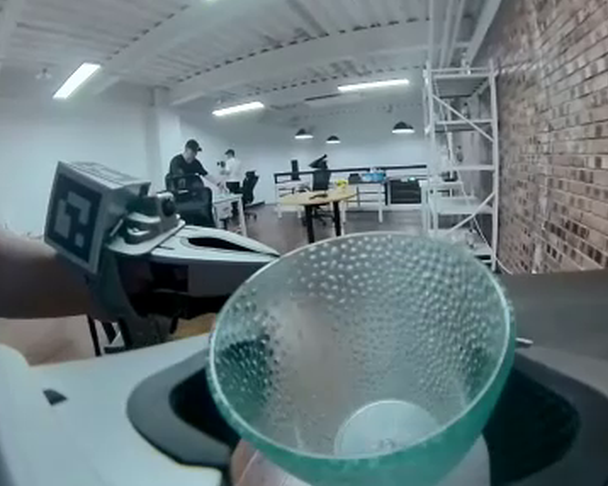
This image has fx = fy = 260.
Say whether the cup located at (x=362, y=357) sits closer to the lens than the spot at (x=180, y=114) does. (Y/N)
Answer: Y
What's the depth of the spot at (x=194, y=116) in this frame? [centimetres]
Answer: 505.4
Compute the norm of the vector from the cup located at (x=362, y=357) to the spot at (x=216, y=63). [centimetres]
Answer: 487.4
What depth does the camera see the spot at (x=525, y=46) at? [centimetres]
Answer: 86.3
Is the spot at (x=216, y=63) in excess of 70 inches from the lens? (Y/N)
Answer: Y
